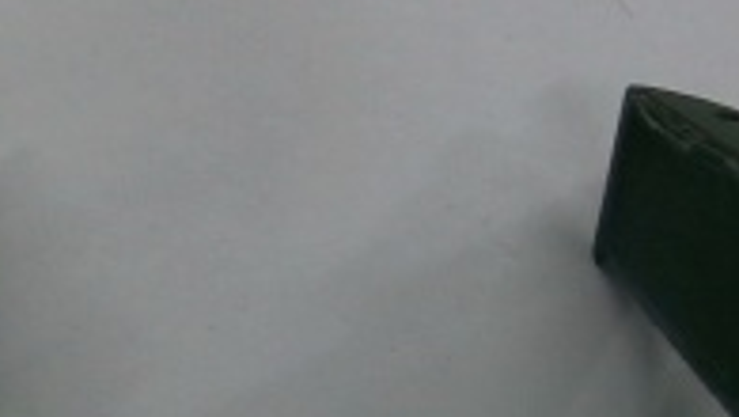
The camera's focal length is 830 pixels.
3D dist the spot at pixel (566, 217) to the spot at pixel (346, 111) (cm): 3
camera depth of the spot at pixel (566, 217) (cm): 11
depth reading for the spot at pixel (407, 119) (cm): 12
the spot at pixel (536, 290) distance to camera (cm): 11
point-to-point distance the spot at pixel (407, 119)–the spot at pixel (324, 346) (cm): 3
